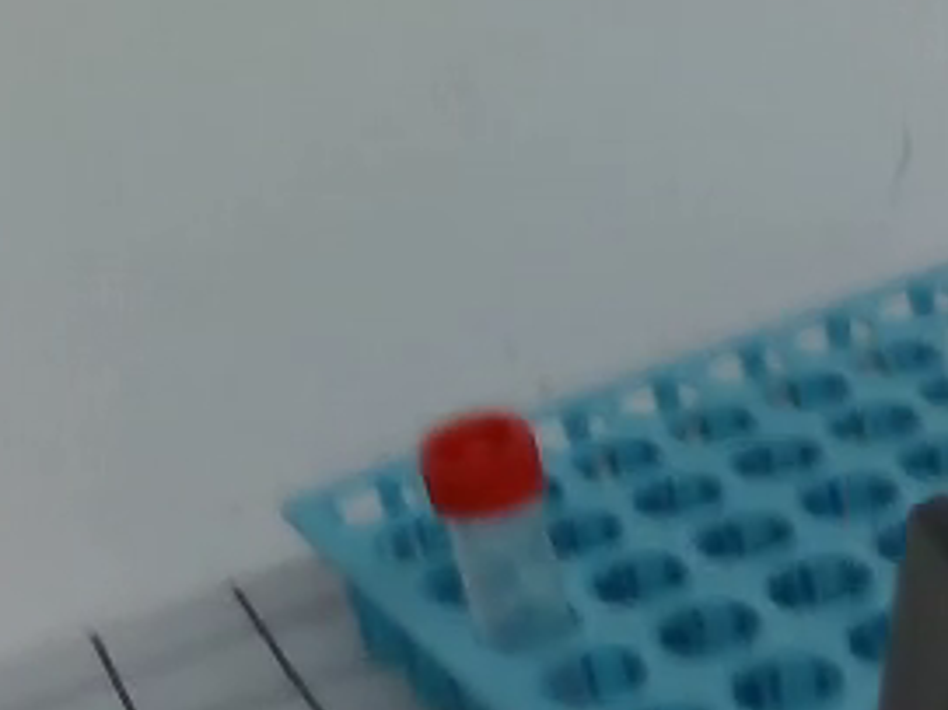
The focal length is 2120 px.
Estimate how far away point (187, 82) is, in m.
0.653
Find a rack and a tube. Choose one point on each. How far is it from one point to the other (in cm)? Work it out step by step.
Rack: pixel (862, 522), depth ≈ 55.2 cm
Tube: pixel (484, 522), depth ≈ 53.3 cm
Offset in the image plane ≈ 9.9 cm
Depth offset = 55.2 − 53.3 = 1.9 cm
Total distance = √(offset in the image plane² + depth offset²) = √(9.9² + 1.9²) = 10.1 cm
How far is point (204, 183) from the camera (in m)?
0.664
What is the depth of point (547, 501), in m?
0.595
